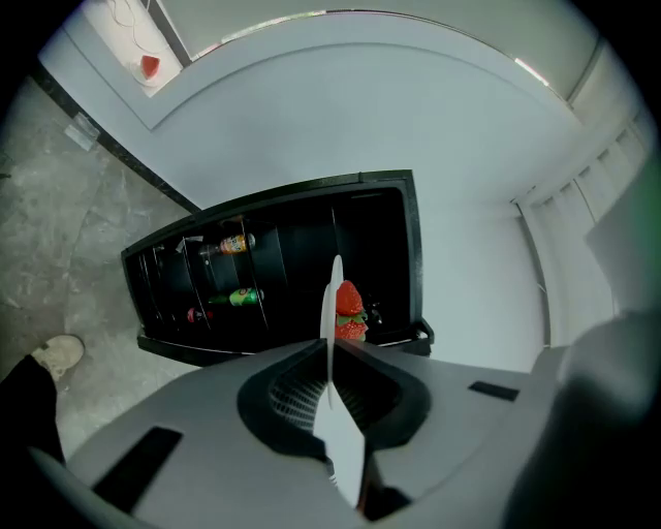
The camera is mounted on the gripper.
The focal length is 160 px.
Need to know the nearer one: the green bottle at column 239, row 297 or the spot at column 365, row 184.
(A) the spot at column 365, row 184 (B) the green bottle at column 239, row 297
(A) the spot at column 365, row 184
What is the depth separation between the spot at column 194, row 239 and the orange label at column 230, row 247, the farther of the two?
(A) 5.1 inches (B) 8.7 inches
(A) 5.1 inches
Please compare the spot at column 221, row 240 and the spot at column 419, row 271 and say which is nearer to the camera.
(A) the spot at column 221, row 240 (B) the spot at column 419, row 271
(B) the spot at column 419, row 271
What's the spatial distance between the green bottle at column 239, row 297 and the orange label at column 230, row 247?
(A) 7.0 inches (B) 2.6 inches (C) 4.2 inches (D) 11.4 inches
(A) 7.0 inches
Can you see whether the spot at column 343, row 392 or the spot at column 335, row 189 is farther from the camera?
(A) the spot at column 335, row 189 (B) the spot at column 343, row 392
(A) the spot at column 335, row 189
